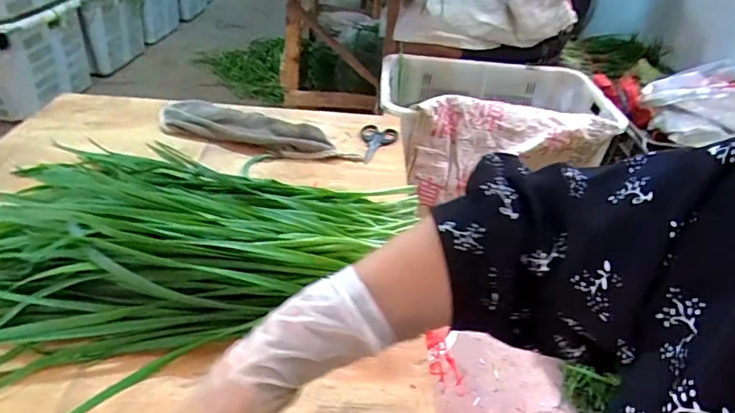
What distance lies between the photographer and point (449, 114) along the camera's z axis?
1.268 meters

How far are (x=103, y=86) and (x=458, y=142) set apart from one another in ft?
5.970

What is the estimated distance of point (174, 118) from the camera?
782 millimetres

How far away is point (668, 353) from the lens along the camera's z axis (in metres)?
0.219

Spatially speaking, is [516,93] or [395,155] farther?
[516,93]

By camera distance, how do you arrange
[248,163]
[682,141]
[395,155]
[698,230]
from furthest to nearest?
[682,141], [395,155], [248,163], [698,230]

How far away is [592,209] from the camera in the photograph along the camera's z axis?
0.857 feet

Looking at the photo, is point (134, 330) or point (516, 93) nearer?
point (134, 330)

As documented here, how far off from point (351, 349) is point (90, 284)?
0.303 metres

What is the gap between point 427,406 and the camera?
16.49 inches

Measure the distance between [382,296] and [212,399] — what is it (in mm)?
114

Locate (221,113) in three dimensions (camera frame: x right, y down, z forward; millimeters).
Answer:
(-239, -152, 783)

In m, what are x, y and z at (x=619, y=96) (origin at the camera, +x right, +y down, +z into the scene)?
(0.948, -0.413, 1.803)

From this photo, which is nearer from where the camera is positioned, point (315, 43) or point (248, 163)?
point (248, 163)

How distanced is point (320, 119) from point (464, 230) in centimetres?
57.9

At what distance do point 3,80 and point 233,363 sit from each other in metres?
1.973

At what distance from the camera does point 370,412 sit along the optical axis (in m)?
0.406

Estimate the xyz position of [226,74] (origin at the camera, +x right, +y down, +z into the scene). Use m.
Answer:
(-0.698, -0.651, 2.371)

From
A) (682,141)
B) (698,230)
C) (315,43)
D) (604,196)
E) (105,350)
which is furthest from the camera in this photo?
(315,43)

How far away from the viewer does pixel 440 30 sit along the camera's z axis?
1818mm

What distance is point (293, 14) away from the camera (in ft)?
5.575

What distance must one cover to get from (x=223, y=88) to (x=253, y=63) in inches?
7.61

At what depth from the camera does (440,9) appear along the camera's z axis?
185.6 centimetres
